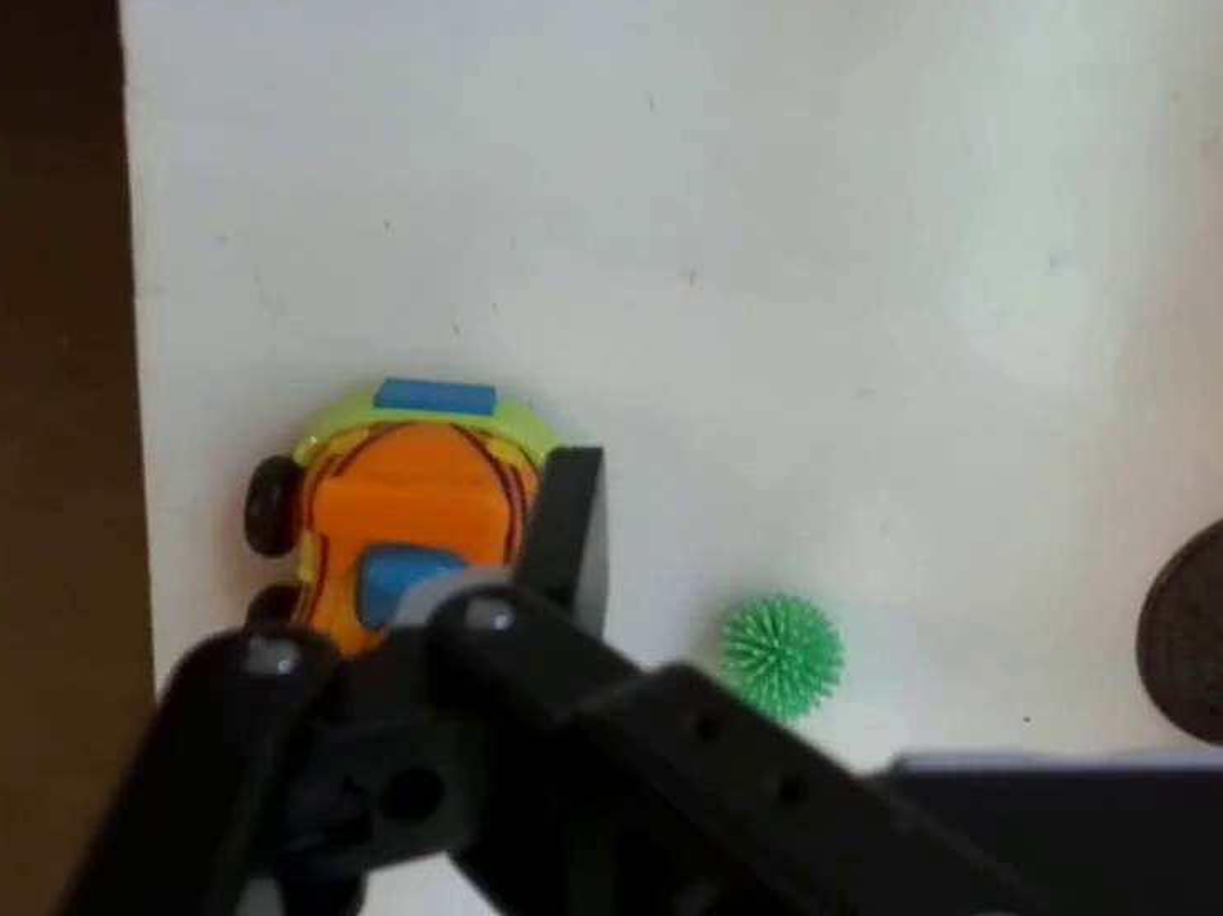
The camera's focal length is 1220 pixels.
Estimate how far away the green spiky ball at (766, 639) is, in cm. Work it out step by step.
Physical size: about 3.8 cm
Edge pixels: (733, 606), (826, 699)
Apparent size = sqrt((826 - 733)^2 + (699 - 606)^2) = 132 px
Distance from the camera = focal length * physical size / apparent size = 1220 * 3.8 / 132 = 35.1 cm
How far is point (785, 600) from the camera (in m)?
0.365
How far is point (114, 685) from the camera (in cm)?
139.0
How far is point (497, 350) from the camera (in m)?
0.354
